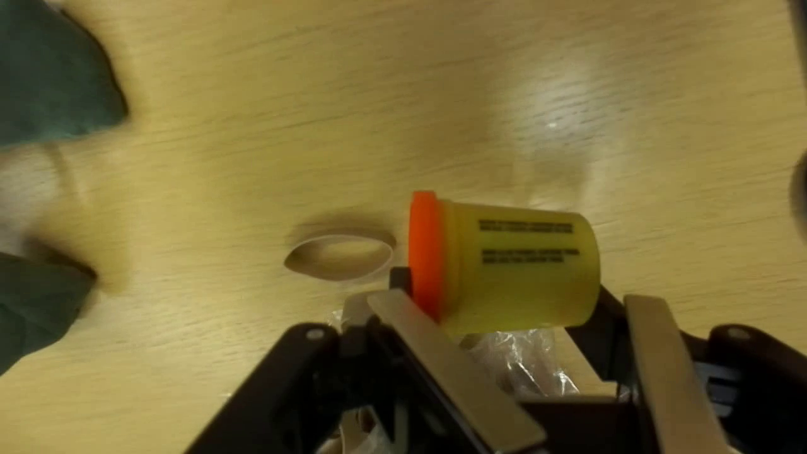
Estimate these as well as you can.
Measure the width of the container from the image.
3.8 cm.
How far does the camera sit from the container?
13.2 cm.
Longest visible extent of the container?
5.9 cm.
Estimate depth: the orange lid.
13.7 cm.
